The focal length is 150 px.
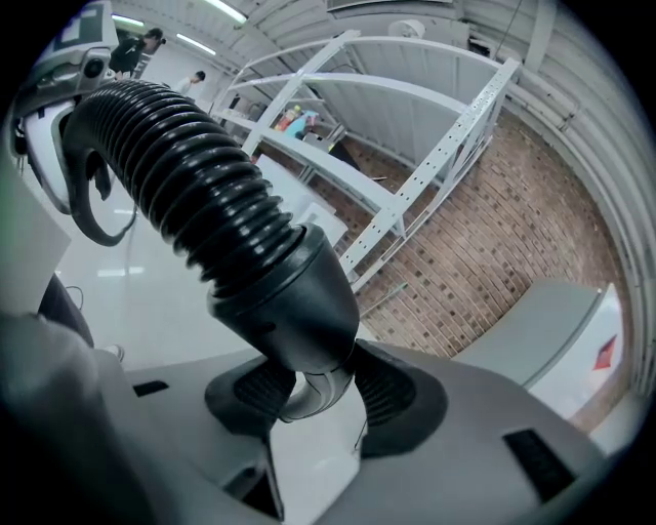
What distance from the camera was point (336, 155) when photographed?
1.890 feet

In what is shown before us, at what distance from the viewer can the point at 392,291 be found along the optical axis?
3.472 feet

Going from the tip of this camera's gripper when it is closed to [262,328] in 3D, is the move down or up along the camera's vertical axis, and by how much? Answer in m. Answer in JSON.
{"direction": "up", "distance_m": 0.026}

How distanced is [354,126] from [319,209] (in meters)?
0.934

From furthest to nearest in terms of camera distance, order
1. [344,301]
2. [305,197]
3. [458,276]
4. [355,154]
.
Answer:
[355,154]
[458,276]
[305,197]
[344,301]

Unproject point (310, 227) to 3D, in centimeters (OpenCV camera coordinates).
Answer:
(-0.8, -1.9, 7.2)

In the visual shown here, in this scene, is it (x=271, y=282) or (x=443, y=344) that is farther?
(x=443, y=344)

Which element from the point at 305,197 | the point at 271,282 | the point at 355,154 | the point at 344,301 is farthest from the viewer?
the point at 355,154

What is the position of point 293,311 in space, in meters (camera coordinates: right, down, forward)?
(-0.014, 0.019, 0.063)

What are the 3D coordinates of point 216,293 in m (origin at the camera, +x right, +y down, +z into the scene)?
(-0.049, 0.012, 0.061)

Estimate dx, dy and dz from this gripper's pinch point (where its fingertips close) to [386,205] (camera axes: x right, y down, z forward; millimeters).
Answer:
(182, -229, 307)

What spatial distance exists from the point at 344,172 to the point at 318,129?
1.364m

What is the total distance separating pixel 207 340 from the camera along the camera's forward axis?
2.245ft

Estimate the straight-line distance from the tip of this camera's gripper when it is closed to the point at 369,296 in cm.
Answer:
110.6

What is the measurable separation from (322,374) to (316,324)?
4.8 centimetres

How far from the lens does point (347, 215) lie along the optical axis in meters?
1.197

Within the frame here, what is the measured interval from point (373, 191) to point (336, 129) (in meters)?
1.174

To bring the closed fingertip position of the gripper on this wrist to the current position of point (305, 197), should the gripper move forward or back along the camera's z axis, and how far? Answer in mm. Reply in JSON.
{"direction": "forward", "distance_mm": 502}

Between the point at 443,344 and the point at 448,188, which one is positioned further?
the point at 443,344

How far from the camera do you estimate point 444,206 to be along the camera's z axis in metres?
0.851

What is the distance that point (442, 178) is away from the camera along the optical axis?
752 millimetres

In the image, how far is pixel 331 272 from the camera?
7.3 centimetres

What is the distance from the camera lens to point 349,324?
84 millimetres

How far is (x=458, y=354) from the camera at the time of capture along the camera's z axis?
29.82 inches

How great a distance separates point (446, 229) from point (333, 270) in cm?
113.5

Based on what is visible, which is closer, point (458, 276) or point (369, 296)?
point (458, 276)

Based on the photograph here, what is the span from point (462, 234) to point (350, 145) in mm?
1142
